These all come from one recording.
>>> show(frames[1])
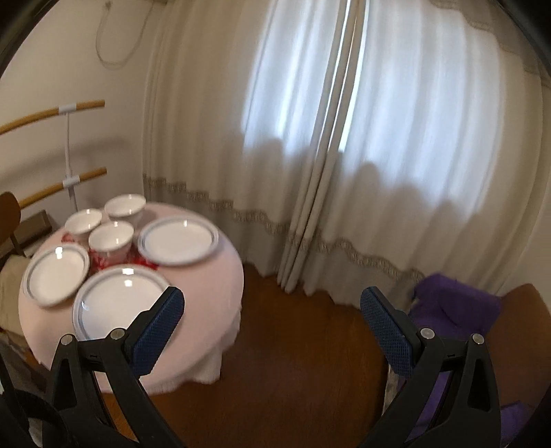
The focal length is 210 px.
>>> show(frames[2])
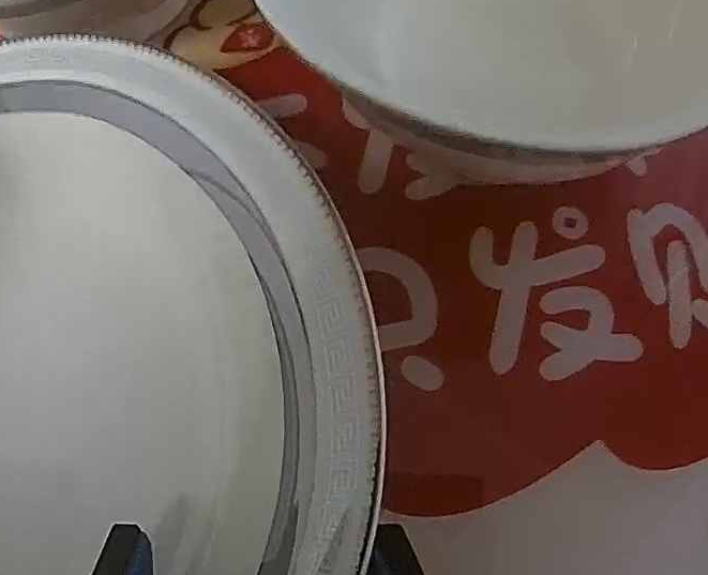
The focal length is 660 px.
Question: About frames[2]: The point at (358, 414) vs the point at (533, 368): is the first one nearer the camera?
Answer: yes

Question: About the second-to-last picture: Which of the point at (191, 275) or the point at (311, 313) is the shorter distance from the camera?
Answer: point at (191, 275)

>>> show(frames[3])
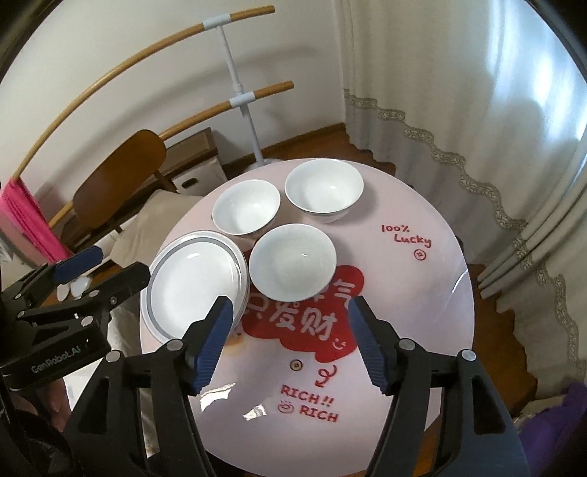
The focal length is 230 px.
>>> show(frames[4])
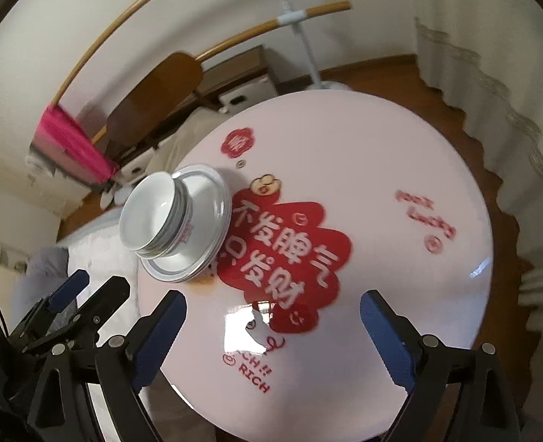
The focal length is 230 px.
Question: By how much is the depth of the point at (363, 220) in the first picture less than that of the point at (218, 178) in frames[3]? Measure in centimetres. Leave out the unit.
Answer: 27.8

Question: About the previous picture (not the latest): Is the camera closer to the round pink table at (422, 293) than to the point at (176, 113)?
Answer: yes

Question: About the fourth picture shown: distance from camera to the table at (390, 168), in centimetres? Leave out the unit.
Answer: 28.2

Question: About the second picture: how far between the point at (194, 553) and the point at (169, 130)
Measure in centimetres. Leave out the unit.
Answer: 9.0

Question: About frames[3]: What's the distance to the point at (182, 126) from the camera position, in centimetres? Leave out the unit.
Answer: 92.7

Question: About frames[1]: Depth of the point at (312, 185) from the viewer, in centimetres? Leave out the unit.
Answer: 96.5

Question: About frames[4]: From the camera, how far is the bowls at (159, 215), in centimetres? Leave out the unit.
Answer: 26.9

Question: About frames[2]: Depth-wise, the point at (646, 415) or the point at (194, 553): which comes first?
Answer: point at (194, 553)

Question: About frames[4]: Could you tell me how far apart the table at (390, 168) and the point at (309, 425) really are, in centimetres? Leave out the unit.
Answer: 35.8

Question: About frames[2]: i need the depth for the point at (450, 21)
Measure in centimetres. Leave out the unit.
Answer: 17.2

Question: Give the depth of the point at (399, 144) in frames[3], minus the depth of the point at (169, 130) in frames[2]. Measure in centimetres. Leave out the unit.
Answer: 100.7

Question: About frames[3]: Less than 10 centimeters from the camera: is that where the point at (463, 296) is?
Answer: no

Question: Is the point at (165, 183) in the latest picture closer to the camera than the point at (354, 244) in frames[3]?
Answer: yes

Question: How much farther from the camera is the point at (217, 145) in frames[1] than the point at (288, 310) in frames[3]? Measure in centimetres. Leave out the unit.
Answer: 85.2

